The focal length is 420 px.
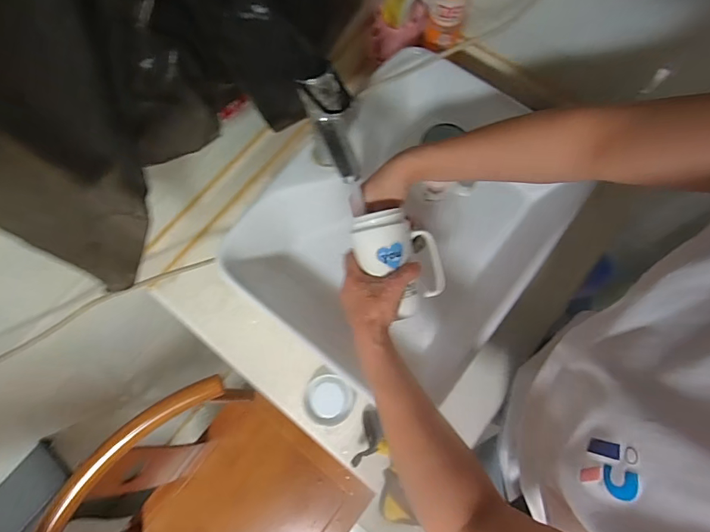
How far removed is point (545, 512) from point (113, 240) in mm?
541

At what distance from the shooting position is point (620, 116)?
0.389 meters

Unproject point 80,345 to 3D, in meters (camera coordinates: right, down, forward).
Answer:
(-0.643, 0.186, 0.990)

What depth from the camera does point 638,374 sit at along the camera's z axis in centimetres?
25.7

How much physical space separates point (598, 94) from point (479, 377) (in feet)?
1.575

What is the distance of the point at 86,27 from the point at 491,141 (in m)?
0.400

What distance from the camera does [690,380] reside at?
229 mm

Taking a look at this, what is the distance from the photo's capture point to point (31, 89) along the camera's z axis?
0.357 metres

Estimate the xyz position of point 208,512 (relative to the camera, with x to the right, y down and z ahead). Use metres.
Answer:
(-0.319, 0.539, 0.925)

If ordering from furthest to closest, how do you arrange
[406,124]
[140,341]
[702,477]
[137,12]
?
[140,341]
[406,124]
[137,12]
[702,477]

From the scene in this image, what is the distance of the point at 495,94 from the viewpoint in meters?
0.647

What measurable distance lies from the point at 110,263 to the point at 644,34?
0.734m

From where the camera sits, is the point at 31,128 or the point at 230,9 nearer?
the point at 31,128

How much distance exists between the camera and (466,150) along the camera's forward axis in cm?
48.2

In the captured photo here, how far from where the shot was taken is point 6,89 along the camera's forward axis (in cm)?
34.2

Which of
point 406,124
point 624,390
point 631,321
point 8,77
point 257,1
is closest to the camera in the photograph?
point 624,390

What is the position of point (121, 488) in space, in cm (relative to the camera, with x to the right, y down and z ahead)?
(-41.3, 39.3, 74.8)

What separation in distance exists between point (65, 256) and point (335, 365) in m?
0.325

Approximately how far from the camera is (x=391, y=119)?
77.4 centimetres

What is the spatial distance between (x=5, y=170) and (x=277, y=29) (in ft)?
0.991

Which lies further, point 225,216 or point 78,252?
point 225,216

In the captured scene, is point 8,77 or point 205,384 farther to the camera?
point 205,384

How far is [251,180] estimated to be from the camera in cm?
78.2
